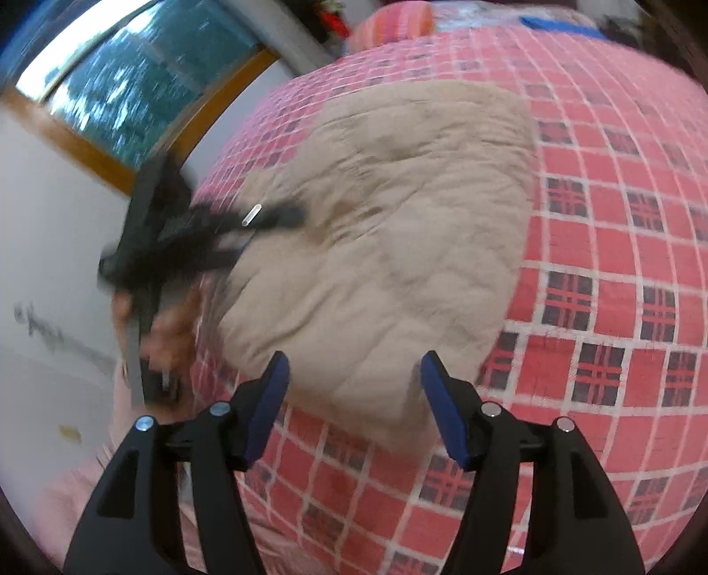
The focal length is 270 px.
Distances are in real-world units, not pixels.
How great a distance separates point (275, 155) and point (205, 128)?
1.31 meters

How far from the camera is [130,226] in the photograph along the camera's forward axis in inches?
6.58

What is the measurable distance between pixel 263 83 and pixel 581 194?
2078mm

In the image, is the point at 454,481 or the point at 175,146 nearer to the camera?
the point at 454,481

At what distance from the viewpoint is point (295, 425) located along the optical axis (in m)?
0.24

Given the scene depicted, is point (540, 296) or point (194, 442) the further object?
point (540, 296)

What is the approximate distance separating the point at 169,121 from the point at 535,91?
1859 millimetres

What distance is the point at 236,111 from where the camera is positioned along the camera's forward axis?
1369 mm

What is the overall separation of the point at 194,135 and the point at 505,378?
71.25 inches

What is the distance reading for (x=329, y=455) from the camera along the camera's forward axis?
0.21m

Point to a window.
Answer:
(133, 88)

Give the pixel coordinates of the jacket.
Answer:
[390,221]

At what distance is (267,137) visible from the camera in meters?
0.56

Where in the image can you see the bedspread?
(619, 265)

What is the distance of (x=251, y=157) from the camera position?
55.4 centimetres

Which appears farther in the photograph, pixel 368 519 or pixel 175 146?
pixel 175 146

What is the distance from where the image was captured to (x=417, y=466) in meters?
0.18

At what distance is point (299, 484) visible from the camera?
0.22 metres

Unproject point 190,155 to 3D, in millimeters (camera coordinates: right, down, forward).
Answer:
(-970, -798, 1229)

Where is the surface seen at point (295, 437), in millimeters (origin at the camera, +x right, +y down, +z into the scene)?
(-61, 146, 239)
